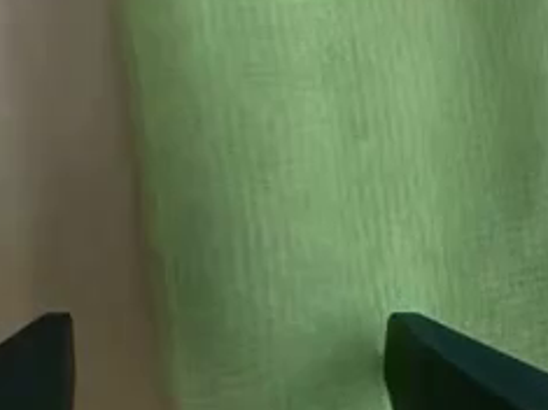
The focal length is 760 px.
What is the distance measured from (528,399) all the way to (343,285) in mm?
43

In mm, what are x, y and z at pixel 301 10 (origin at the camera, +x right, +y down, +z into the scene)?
(4, -31, 123)

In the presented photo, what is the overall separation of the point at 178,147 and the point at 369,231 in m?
0.03

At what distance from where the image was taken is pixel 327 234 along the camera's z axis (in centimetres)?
12.1

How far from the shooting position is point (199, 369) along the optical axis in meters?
0.12

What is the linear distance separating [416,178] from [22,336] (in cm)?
7.0

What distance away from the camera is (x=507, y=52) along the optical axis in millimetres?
136

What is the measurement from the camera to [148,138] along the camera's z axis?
0.388 ft

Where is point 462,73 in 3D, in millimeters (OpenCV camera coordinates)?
(31, -22, 133)

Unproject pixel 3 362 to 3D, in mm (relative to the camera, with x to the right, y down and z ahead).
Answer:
(-30, 17, 81)

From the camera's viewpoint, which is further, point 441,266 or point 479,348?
point 441,266

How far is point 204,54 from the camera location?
117 mm

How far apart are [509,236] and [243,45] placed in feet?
0.18

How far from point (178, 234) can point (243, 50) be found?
3.0 centimetres

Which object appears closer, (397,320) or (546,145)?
(397,320)

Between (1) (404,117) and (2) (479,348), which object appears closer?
(2) (479,348)

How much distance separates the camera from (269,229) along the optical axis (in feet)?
0.39

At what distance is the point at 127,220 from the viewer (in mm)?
119

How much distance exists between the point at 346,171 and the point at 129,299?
4.0 cm

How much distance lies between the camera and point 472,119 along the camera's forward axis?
0.436 feet

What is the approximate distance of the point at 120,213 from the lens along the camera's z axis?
4.68 inches
